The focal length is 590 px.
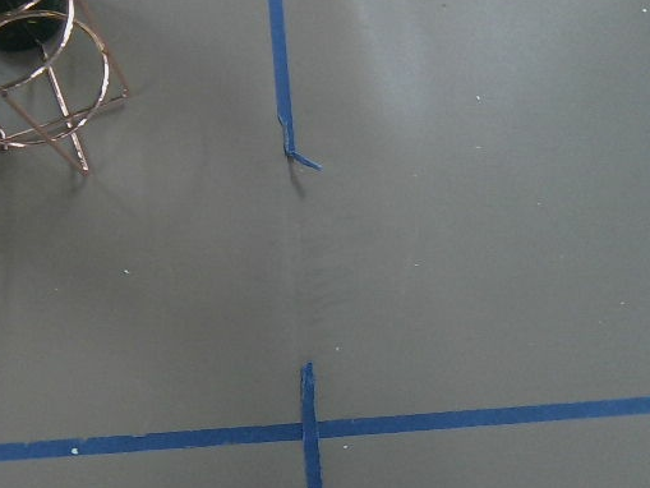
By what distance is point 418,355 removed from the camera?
0.369 metres

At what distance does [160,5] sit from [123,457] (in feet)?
0.998

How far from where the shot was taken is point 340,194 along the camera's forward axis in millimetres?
392

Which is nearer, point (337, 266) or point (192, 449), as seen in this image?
point (192, 449)

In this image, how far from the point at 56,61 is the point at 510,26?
320 millimetres

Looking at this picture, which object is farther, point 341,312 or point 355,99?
point 355,99

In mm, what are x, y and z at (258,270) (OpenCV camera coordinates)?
(-42, 17, 375)

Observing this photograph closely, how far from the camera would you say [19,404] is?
0.343 metres

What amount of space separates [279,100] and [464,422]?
0.240 metres

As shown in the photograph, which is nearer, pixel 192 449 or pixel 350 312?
pixel 192 449

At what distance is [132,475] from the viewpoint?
13.30 inches

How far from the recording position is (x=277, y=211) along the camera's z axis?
38.6cm

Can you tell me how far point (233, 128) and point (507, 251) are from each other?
19.8 centimetres

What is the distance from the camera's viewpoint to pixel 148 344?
0.357 m

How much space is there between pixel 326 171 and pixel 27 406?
23.5 centimetres

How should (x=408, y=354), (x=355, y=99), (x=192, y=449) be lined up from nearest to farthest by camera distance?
(x=192, y=449)
(x=408, y=354)
(x=355, y=99)

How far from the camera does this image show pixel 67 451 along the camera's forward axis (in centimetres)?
33.8

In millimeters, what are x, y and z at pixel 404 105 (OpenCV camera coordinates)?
(54, -95, 412)

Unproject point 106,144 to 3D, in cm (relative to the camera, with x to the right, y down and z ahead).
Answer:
(-14.5, -6.6, 38.8)

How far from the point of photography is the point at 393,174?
39.8 centimetres

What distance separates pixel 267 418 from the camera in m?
0.352

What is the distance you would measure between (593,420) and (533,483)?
0.054 m

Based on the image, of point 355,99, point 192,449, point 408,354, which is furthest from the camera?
point 355,99
